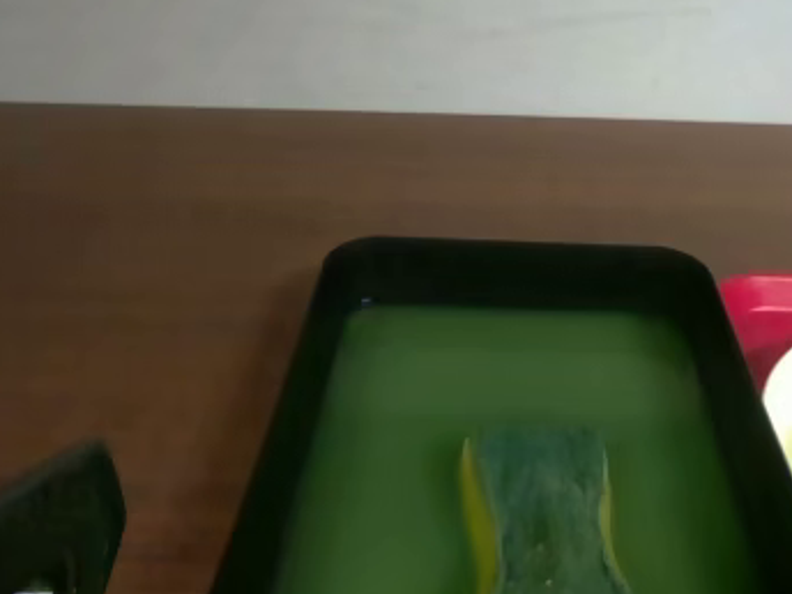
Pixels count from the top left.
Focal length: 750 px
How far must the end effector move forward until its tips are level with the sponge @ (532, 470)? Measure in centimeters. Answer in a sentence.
Along the gripper's pointing direction, the sponge @ (532, 470) lies ahead of the fingertips by 13.1 cm.
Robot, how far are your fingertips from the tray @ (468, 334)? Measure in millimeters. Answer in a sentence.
The distance from the fingertips to the tray @ (468, 334) is 278 mm.
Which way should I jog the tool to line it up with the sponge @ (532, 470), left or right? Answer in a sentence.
For alignment with the sponge @ (532, 470), the direction of travel is right.
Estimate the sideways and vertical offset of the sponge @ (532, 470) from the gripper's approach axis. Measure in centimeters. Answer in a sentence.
To line the gripper up with the sponge @ (532, 470) in its own frame, it should move 1.5 cm right and 13.2 cm down.
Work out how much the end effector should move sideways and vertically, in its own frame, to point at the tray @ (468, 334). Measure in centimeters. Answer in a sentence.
To center the tray @ (468, 334) on the tool axis, the gripper moves 1.2 cm left and 14.7 cm down.
